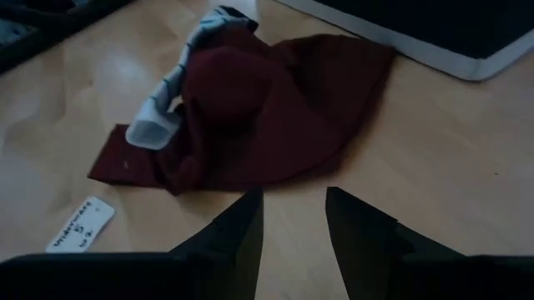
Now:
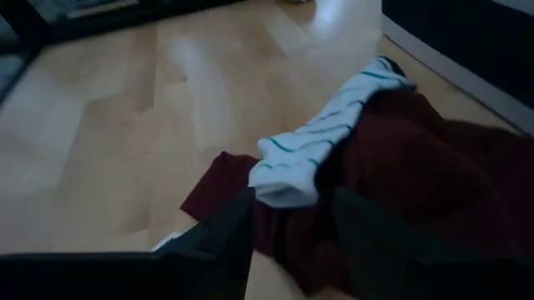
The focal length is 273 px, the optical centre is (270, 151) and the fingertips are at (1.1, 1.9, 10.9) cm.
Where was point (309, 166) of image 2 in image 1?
[150, 101]
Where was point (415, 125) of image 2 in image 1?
[230, 50]
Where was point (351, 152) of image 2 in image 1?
[186, 85]
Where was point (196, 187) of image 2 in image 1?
[99, 157]
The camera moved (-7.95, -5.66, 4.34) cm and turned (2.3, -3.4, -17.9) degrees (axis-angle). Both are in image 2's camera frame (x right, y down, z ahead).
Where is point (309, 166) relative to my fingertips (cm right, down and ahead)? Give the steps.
Match in image 1: (150, 101)
Lens distortion: small
Corrected for the turn = (150, 101) rotated by (-2.3, 3.4, 17.9) degrees = (188, 82)
Shift in x = 188 − 309 = -121 px
Pixels from centre = 188 − 270 = -82 px
Depth = (focal length × move right − pixels from centre × move ahead) / shift = (273 × (-7.95) − (-82) × 4.34) / (-121) = (-2170.35 − (-355.88)) / (-121) = -1814.47 / (-121) = 15.0 cm
Right of the camera = (x − centre x) × depth / focal length = (309 − 270) × 15.0 / 273 = 2.1 cm
Down from the camera = (y − centre y) × depth / focal length = (166 − 151) × 15.0 / 273 = 0.8 cm
From the fingertips = (right, down, depth) − fingertips = (2.1, 0.8, 15.0) − (1.1, 1.9, 10.9) = (1.0, -1.1, 4.1) cm
Is that point where the fingertips would close? no
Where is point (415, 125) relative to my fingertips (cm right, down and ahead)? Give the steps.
Match in image 1: (230, 50)
Lens distortion: small
Corrected for the turn = (230, 50) rotated by (-2.3, 3.4, 17.9) degrees = (277, 58)
Shift in x = 277 − 415 = -138 px
Pixels from centre = 277 − 270 = 7 px
Depth = (focal length × move right − pixels from centre × move ahead) / shift = (273 × (-7.95) − 7 × 4.34) / (-138) = (-2170.35 − 30.38) / (-138) = -2200.73 / (-138) = 15.9 cm
Right of the camera = (x − centre x) × depth / focal length = (415 − 270) × 15.9 / 273 = 8.4 cm
Down from the camera = (y − centre y) × depth / focal length = (125 − 151) × 15.9 / 273 = -1.5 cm
From the fingertips = (right, down, depth) − fingertips = (8.4, -1.5, 15.9) − (1.1, 1.9, 10.9) = (7.3, -3.4, 5.0) cm
Is that point where the fingertips would close? no
